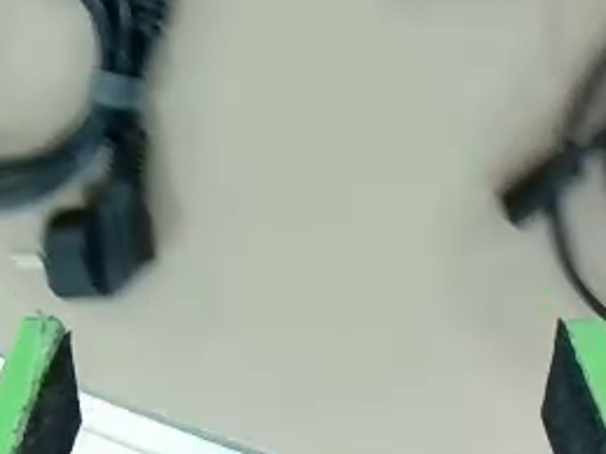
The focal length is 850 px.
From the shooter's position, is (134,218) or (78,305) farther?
(78,305)

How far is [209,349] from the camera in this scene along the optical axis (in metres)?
0.35

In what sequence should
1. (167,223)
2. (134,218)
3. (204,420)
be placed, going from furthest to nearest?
(204,420) → (167,223) → (134,218)

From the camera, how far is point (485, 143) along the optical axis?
305mm

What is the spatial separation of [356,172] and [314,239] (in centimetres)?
3.1

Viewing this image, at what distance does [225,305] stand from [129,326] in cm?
4.3

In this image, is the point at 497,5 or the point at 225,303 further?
the point at 225,303

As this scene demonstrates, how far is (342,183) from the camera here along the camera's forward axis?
0.32 m

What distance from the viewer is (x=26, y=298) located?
0.35 m

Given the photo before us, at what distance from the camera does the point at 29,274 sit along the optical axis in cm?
34.5

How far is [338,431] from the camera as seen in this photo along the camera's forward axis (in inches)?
13.89

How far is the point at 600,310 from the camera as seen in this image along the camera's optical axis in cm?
31.5

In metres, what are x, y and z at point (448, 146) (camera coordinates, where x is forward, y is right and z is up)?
(0.307, 0.053, 0.029)

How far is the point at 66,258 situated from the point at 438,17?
161 millimetres

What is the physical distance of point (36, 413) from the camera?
11.9 centimetres

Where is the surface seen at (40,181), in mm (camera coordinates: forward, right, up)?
(307, -98, 16)

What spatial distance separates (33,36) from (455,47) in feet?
0.52

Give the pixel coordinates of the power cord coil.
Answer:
[1, 78]
